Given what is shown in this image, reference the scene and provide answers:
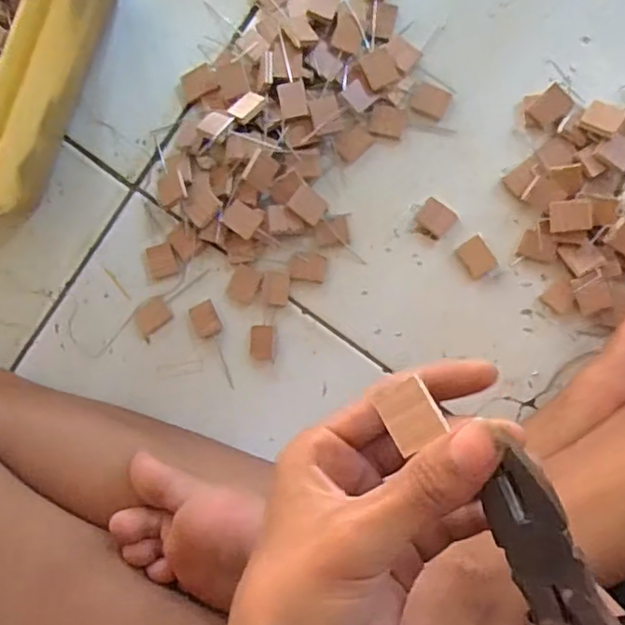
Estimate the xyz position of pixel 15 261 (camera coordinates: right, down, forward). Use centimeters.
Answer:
(-22.9, -3.8, 47.8)

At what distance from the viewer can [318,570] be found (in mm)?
205

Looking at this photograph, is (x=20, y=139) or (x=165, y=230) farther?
(x=165, y=230)

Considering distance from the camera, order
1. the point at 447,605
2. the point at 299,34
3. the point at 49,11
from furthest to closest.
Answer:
the point at 299,34
the point at 49,11
the point at 447,605

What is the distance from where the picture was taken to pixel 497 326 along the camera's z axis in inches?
17.35

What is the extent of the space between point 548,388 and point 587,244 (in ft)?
0.326

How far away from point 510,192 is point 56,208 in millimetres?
332

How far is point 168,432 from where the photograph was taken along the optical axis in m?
0.434

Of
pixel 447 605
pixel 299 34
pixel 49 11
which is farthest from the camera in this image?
pixel 299 34

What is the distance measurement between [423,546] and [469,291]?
227 mm

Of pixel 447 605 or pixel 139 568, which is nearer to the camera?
pixel 447 605

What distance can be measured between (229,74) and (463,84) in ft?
0.539

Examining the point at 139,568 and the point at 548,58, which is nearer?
the point at 139,568

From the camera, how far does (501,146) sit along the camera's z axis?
444 mm

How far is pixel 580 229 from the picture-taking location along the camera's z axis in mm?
415

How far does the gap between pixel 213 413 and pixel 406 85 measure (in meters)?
0.270

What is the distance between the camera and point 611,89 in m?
0.434

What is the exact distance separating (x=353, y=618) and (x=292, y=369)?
251mm

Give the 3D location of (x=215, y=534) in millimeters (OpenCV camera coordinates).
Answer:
(-56, 129, 353)

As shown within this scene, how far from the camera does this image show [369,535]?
0.208 metres

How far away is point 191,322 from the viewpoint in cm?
45.7

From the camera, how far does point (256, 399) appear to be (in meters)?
0.448

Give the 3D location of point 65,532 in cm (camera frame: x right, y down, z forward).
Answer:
(-14.5, 13.0, 35.8)
